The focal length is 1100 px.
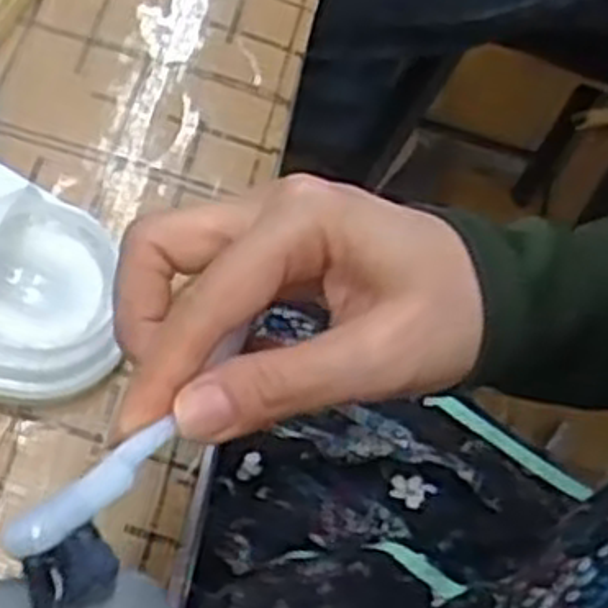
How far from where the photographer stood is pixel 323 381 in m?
0.29

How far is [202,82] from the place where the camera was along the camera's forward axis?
1.721 feet

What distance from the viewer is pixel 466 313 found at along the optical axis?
30.0 cm

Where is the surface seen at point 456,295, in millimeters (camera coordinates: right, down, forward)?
(39, -2, 300)

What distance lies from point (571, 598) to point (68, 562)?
11.7 centimetres

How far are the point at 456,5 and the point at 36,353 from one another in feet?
1.74

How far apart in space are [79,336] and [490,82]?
3.526 feet

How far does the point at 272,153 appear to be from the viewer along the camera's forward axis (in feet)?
1.69

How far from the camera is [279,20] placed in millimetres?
561

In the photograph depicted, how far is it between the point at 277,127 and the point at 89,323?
0.16 m

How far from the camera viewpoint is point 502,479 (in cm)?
56.4

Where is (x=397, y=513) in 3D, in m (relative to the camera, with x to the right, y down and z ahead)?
(0.044, 0.102, 0.555)

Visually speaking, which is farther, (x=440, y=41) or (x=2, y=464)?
(x=440, y=41)

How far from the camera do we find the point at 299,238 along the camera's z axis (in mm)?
291

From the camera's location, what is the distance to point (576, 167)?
5.163ft

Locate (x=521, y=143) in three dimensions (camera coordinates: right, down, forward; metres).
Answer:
(0.286, -0.216, 1.526)

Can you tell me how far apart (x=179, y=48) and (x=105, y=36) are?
0.04 m

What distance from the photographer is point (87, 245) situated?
438mm
